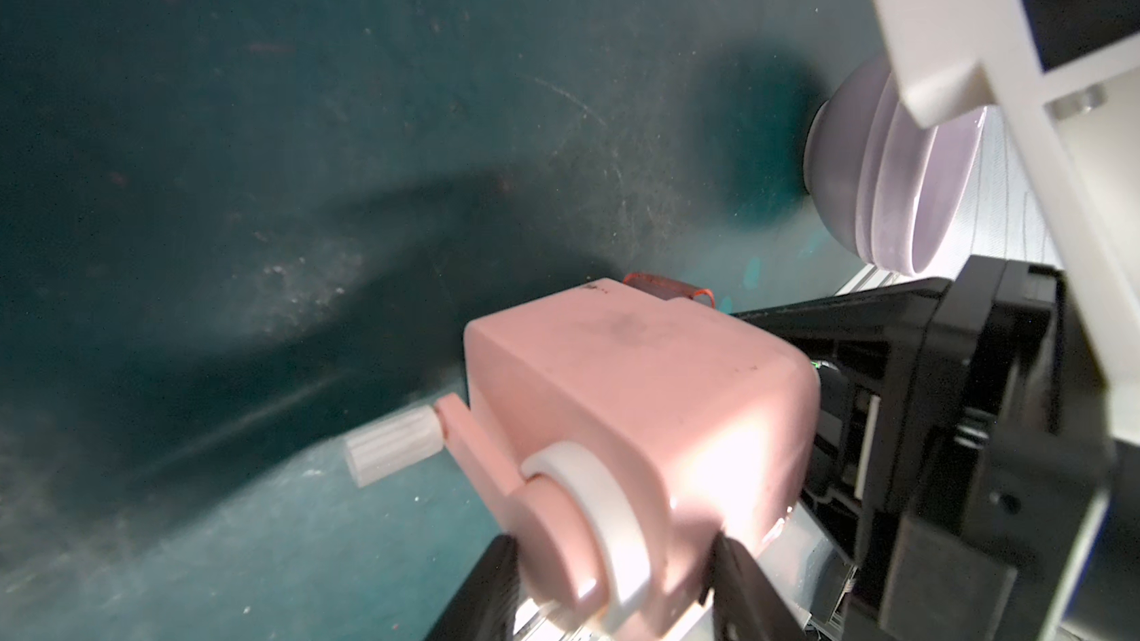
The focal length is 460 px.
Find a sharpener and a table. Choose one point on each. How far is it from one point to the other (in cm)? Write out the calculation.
Sharpener: at (633, 417), depth ≈ 8.6 cm
Table: at (253, 122), depth ≈ 8.2 cm
Difference in the image plane ≈ 8.5 cm
Depth difference = 8.6 - 8.2 = 0.4 cm
Total distance = √(difference in the image plane² + depth difference²) = √(8.5² + 0.4²) = 8.5 cm
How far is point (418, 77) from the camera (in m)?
0.099
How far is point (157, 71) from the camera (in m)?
0.072
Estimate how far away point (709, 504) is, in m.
0.087
